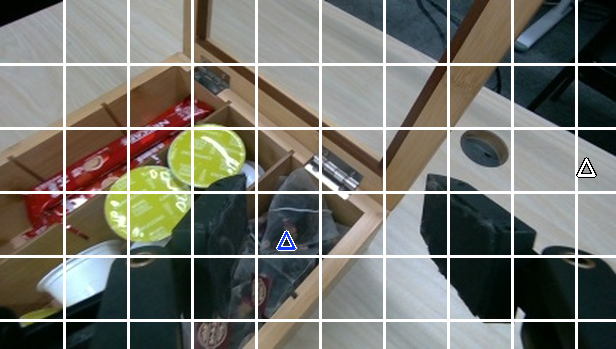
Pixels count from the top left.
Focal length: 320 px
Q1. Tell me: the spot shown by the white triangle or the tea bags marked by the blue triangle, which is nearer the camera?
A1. The spot shown by the white triangle and the tea bags marked by the blue triangle differ in depth, and the closer of them is the tea bags marked by the blue triangle.

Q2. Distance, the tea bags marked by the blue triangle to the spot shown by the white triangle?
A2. The real-world distance between the tea bags marked by the blue triangle and the spot shown by the white triangle is approximately 324 mm.

